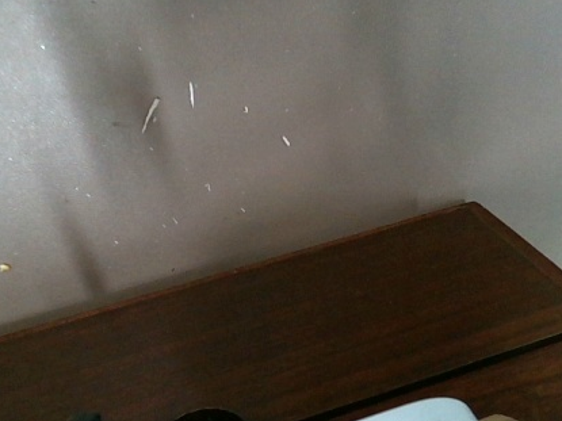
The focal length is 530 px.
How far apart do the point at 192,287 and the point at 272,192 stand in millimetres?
64

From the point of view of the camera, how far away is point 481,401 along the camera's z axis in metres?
0.178

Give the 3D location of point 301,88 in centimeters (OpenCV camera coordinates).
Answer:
(0.9, -5.7, 25.1)

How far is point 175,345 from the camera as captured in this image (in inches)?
9.01

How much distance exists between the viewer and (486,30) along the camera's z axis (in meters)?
0.262

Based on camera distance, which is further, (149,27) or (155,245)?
(155,245)

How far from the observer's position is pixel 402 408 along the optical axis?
0.461 feet

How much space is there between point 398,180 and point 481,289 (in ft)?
0.266

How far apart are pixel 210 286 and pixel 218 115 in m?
0.085

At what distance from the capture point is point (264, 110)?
25.2 cm

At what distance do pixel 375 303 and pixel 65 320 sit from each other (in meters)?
0.154

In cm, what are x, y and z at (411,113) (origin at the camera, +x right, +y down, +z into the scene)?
(6.6, -4.9, 27.1)

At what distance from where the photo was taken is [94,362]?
228 millimetres

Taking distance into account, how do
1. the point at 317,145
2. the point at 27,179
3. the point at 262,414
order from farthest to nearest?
1. the point at 317,145
2. the point at 27,179
3. the point at 262,414

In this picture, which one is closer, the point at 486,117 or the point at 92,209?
the point at 92,209

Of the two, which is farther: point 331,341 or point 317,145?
point 317,145

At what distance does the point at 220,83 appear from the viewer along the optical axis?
24.1cm

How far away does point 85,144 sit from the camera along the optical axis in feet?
0.781

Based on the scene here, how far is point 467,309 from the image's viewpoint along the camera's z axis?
21.8cm

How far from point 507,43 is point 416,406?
0.657 ft

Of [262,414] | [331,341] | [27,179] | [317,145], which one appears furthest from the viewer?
[317,145]

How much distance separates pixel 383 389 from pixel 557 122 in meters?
0.194

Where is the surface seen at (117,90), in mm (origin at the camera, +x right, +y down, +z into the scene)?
(-71, -52, 232)
